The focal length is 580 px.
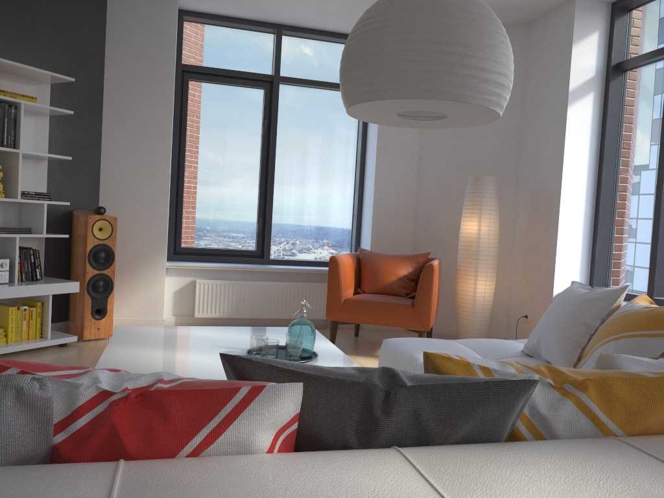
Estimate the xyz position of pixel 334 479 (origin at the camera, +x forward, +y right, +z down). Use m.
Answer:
(0.76, 0.00, 0.31)

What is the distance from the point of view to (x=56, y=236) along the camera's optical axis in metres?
4.38

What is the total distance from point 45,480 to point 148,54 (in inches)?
196

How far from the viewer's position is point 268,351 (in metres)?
2.52

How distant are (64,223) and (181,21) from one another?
2216mm

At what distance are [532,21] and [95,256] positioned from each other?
4.30 metres

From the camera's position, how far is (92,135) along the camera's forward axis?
495 cm

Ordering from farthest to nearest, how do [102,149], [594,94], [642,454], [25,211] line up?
[102,149], [594,94], [25,211], [642,454]

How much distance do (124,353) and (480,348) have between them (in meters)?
1.84

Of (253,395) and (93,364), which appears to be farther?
(93,364)

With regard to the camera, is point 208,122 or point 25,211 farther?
point 208,122

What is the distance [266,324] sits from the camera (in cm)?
565

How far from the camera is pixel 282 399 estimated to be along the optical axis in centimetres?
85

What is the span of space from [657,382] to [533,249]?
414 cm

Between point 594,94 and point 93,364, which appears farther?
point 594,94

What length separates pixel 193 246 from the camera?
5742 mm

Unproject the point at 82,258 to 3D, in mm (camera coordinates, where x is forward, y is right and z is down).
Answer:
(4535, -1971, 74)

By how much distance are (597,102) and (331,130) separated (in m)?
2.55

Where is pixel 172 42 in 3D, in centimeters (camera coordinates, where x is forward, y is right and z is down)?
(514, -143, -184)

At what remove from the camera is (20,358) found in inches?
156

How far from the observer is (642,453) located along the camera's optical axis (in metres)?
0.94

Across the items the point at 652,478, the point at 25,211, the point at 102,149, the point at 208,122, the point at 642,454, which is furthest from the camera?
the point at 208,122

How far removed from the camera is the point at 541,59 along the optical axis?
5.04 m
